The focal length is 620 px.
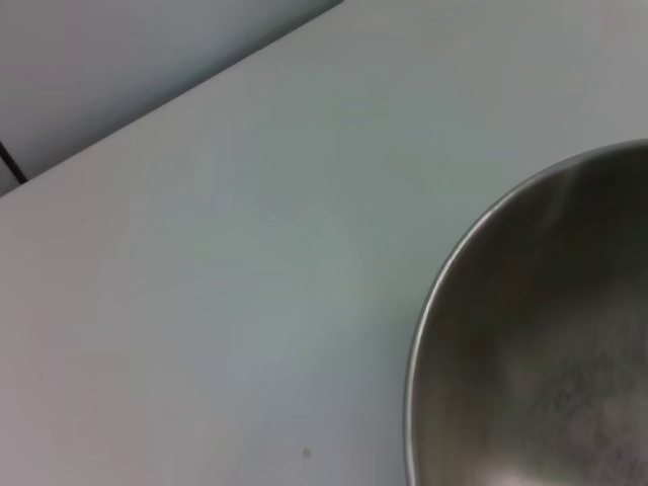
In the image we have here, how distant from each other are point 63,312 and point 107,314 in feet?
0.070

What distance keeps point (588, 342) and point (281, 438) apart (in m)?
0.134

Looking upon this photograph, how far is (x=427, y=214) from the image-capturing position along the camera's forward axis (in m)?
0.317

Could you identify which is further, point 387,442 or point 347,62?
point 347,62

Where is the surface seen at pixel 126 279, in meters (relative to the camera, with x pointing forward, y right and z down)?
(0.300, -0.093, 0.017)

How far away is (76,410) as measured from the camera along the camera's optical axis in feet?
0.881

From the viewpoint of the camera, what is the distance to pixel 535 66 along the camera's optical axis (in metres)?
0.364

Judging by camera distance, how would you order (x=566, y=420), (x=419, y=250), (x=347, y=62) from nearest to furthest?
1. (x=566, y=420)
2. (x=419, y=250)
3. (x=347, y=62)

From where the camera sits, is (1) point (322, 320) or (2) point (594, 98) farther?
(2) point (594, 98)

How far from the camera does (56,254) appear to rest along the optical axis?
0.309 m

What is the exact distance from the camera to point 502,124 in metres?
0.343

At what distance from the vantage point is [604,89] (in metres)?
0.352

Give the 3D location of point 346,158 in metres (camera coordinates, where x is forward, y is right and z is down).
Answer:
(0.336, 0.016, -0.048)

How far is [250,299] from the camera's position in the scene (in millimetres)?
293

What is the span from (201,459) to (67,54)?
0.216m

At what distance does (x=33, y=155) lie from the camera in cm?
35.7

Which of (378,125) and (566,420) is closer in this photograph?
(566,420)

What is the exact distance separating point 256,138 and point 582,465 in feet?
0.738

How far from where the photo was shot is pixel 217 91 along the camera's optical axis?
363mm

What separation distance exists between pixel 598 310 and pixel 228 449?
0.541 ft

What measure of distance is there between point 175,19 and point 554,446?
0.288 metres

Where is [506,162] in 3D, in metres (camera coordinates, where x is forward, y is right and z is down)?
(0.330, 0.101, -0.044)

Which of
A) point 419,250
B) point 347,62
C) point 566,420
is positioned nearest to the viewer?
point 566,420
